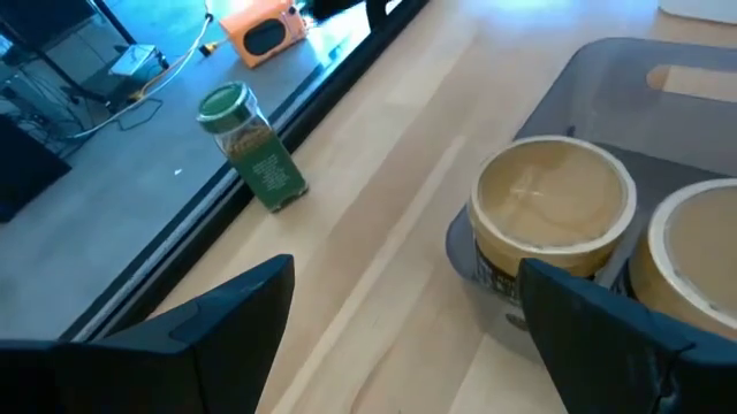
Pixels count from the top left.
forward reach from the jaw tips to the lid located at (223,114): 0.165 meters
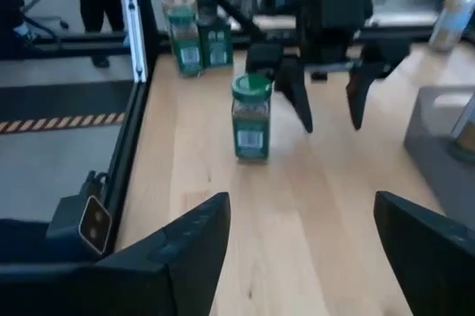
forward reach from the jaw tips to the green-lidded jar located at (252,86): 0.217 meters
